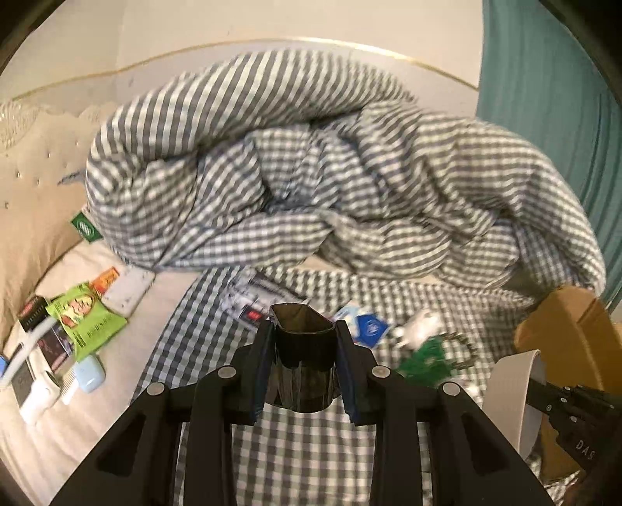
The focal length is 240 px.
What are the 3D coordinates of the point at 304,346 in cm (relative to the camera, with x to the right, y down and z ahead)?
(0.1, 3.5, 10.1)

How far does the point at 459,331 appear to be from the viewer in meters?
0.331

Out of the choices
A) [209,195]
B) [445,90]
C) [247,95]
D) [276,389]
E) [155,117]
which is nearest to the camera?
[276,389]

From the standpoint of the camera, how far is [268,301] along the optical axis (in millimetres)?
330

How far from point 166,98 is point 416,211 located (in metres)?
0.418

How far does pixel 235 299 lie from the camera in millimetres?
338

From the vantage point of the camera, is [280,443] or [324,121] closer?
[280,443]

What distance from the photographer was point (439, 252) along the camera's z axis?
399 millimetres

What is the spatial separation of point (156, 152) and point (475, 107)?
57.15 inches

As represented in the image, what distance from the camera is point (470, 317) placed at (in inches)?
13.93

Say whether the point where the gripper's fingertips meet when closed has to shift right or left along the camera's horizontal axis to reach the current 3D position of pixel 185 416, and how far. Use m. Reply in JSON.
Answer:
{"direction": "left", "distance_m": 0.038}

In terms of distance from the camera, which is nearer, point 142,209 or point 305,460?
point 305,460

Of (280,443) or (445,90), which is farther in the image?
(445,90)

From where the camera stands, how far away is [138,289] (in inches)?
13.27

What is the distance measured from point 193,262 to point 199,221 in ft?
0.240

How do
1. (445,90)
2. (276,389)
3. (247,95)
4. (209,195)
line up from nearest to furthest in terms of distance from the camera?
1. (276,389)
2. (247,95)
3. (209,195)
4. (445,90)

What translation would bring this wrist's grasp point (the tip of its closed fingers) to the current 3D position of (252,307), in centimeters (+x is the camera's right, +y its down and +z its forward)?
(-6.9, 2.3, 20.0)

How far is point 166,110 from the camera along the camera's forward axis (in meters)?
0.210

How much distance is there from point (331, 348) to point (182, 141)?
30.2 cm

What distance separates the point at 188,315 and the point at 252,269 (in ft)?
0.392

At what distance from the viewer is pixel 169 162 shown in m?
0.274

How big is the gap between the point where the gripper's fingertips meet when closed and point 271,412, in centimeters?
16.8

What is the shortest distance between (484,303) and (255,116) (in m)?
0.516

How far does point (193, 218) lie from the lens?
35.0 cm

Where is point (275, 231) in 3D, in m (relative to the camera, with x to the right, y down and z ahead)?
(-0.043, -0.057, 0.386)

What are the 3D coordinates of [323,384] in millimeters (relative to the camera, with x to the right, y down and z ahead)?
(10, 56, 104)

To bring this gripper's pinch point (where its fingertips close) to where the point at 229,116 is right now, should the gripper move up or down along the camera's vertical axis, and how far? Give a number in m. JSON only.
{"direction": "up", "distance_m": 0.226}
